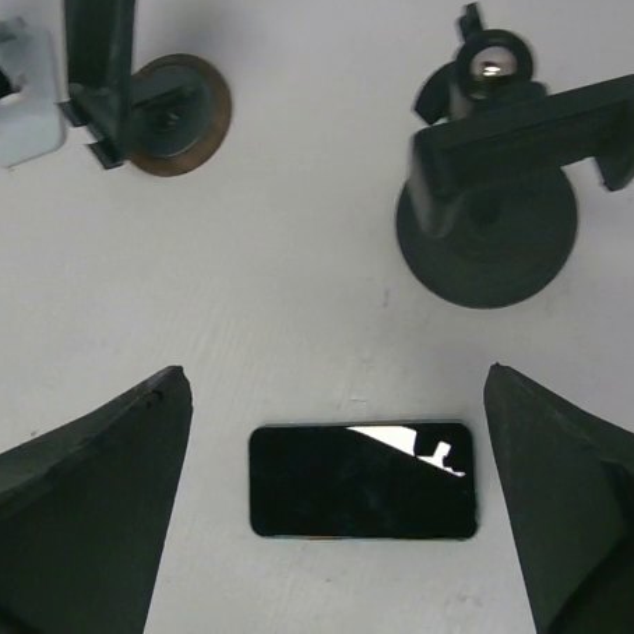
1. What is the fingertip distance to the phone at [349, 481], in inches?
10 inches
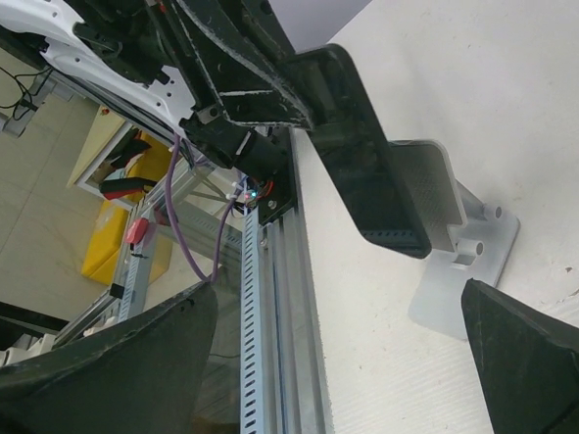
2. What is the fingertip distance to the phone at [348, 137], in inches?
5 inches
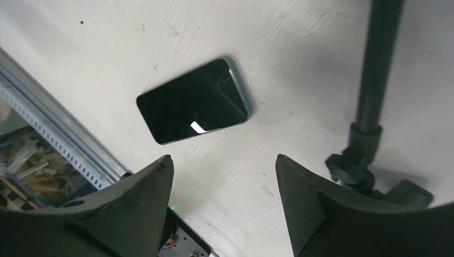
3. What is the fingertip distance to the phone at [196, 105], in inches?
5 inches
